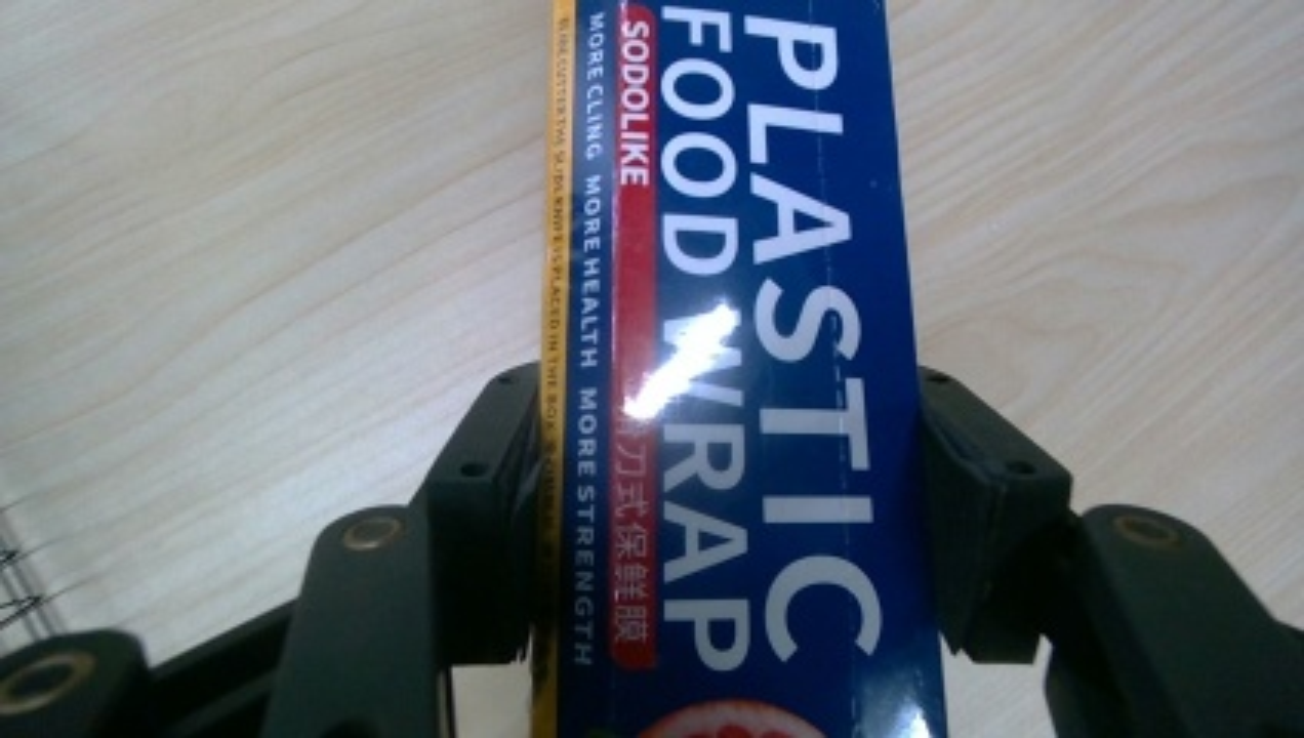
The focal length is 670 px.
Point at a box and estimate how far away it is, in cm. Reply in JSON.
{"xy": [739, 622], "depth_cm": 7.9}
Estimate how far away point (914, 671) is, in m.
0.080
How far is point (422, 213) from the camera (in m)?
0.188
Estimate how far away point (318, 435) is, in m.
0.179
